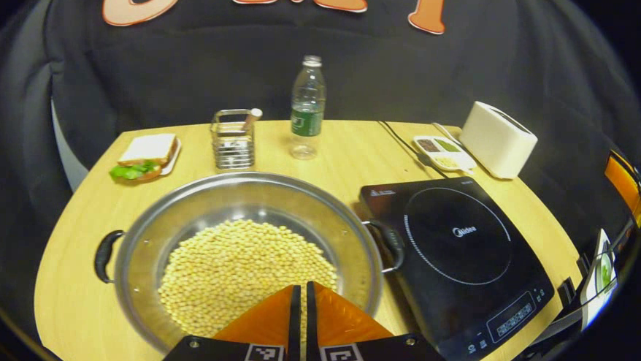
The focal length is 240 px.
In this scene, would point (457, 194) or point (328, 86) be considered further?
point (328, 86)

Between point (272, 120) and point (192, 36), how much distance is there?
36.9 centimetres

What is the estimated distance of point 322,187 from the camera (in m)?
0.416

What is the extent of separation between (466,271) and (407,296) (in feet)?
0.298

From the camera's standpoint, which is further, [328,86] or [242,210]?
[328,86]

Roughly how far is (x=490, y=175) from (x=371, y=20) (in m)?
0.572

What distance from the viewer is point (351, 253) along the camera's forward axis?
0.263 metres

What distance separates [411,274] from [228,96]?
0.654m

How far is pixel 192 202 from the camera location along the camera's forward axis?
27.6 centimetres

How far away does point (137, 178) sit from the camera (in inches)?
13.18

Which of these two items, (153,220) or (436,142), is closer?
(153,220)

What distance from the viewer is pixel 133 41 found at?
378 millimetres

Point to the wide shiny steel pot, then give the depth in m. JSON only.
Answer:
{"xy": [247, 253], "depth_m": 0.275}

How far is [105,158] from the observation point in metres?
0.395

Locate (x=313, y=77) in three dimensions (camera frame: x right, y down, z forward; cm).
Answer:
(-0.9, -21.3, 38.7)

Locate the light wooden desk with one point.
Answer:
[71, 304]

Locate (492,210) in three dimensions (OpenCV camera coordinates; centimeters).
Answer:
(30.6, 6.0, 32.8)

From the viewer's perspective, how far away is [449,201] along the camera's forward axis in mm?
339

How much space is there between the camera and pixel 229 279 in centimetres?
23.7

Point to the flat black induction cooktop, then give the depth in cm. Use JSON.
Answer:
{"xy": [458, 253], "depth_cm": 25.8}
